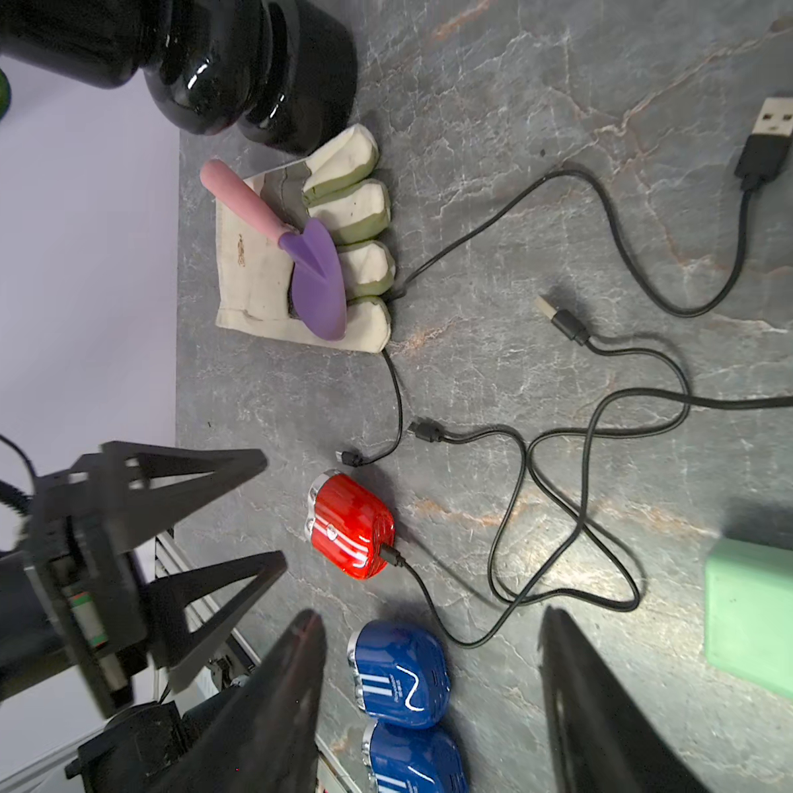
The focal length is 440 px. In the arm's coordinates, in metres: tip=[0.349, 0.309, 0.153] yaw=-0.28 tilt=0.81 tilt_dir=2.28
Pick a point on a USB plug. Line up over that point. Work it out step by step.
USB plug: at (770, 129)
Where the gripper would land: (637, 492)
Offset right in the image ≈ 0.043 m
Offset up in the image ≈ 0.135 m
Image right, in the arm's axes = (cos(yaw), sin(yaw)) = (cos(-0.28), sin(-0.28)) = (0.961, -0.276)
Image up, in the arm's axes = (-sin(yaw), cos(yaw)) = (0.276, 0.961)
Move = offset right · image right + offset up · image up = 0.043 · (0.961, -0.276) + 0.135 · (0.276, 0.961) = (0.079, 0.118) m
New position = tip + move = (0.349, 0.309) + (0.079, 0.118) = (0.428, 0.427) m
Distance to move = √(0.079² + 0.118²) = 0.142 m
Lined up already (within 0.02 m)? 0.142 ≥ 0.02, so no
